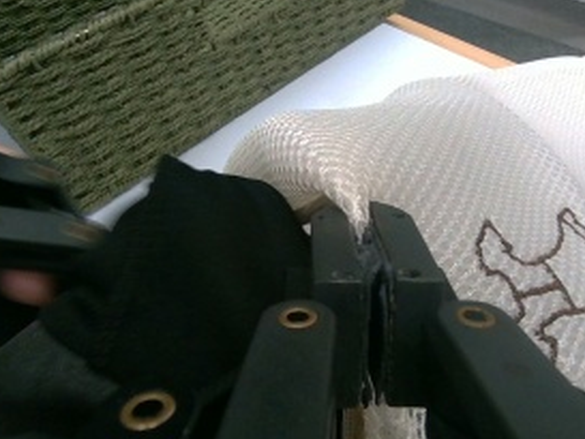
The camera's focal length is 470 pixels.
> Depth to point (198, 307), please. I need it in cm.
roughly 11.5 cm
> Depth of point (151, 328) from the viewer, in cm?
roughly 11.3 cm
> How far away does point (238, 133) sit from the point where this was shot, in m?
roughly 0.390 m
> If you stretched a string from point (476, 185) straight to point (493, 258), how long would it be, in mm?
roughly 30 mm
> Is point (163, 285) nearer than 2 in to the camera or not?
no
